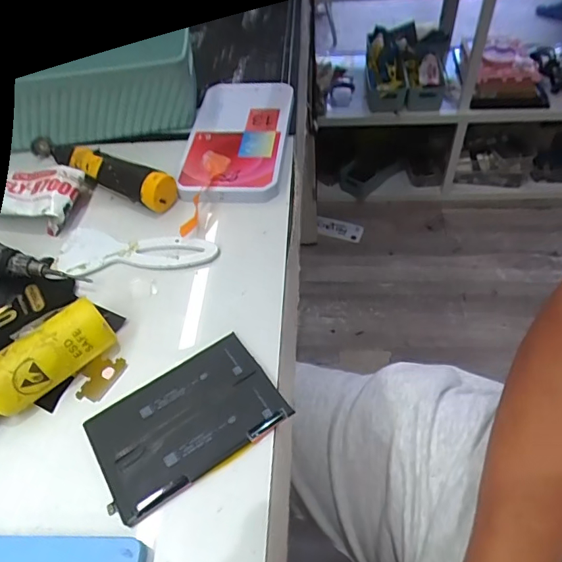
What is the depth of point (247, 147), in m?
0.434
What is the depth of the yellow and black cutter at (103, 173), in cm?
41.8
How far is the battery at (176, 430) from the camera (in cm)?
27.3
